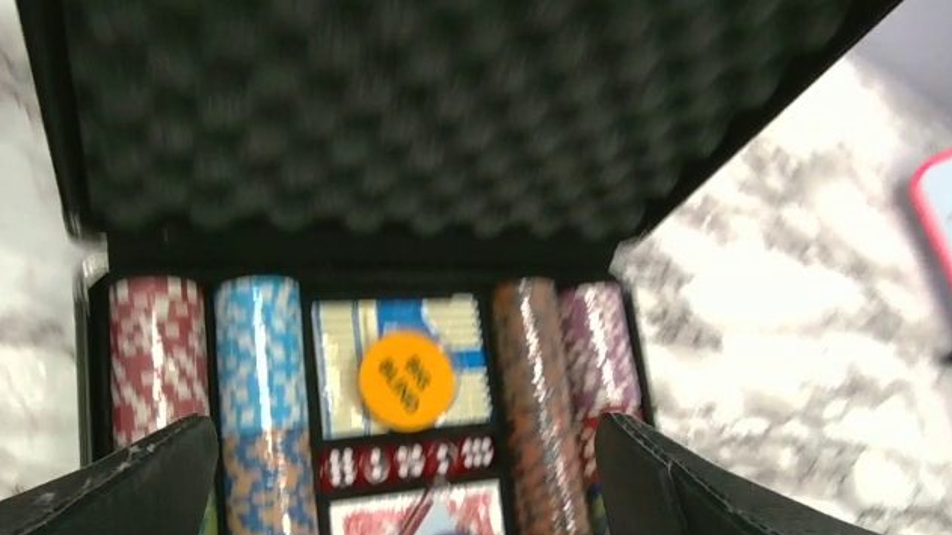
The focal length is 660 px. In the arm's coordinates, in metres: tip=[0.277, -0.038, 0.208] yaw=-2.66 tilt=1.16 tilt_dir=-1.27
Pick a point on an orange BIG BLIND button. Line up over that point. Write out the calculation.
Orange BIG BLIND button: at (405, 368)
Where the gripper would land: (287, 467)
Offset right in the picture: about 0.056 m
Offset up in the picture: about 0.050 m
Picture right, in the arm's axes = (cos(yaw), sin(yaw)) = (cos(-2.66), sin(-2.66)) = (-0.886, -0.463)
Picture up, in the arm's axes = (-sin(yaw), cos(yaw)) = (0.463, -0.886)
Move = offset right * picture right + offset up * picture up = 0.056 * (-0.886, -0.463) + 0.050 * (0.463, -0.886) = (-0.026, -0.070) m
Goal = tip + move = (0.277, -0.038) + (-0.026, -0.070) = (0.251, -0.108) m
Length of the move = sqrt((-0.026)^2 + (-0.070)^2) = 0.075 m
Lined up before the move (within 0.02 m)? 0.075 >= 0.02, so no
